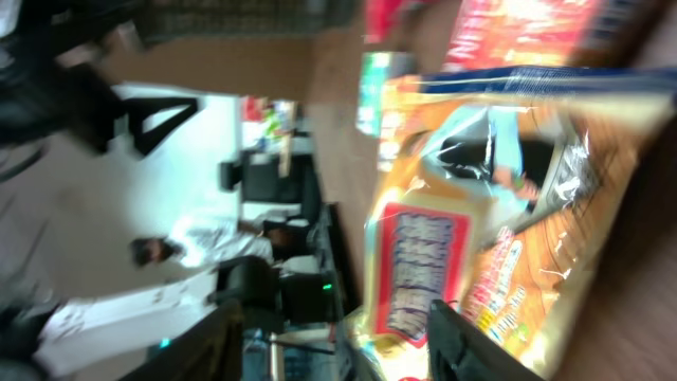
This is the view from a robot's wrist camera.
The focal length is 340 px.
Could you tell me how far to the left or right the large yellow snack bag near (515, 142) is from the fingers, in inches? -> right: 2.6
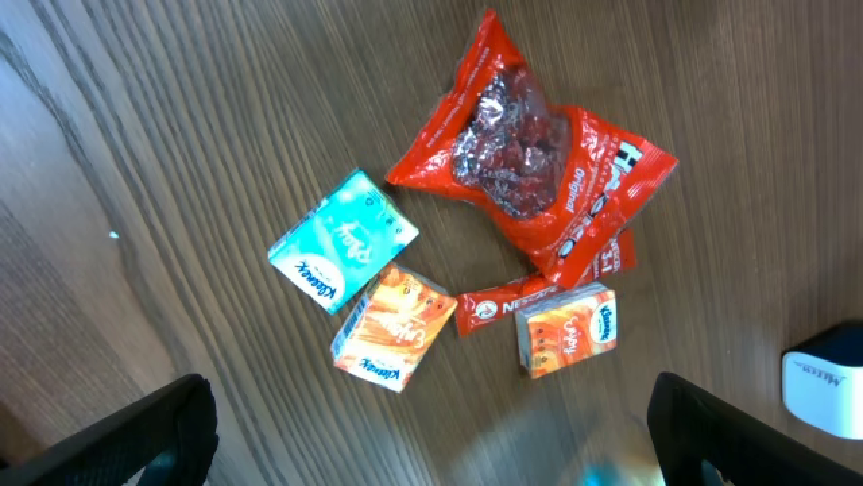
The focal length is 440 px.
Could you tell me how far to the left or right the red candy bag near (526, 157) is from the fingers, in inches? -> right: 2.2
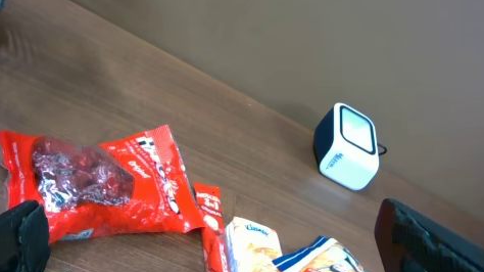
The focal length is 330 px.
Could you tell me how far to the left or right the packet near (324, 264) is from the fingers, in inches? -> right: 4.3
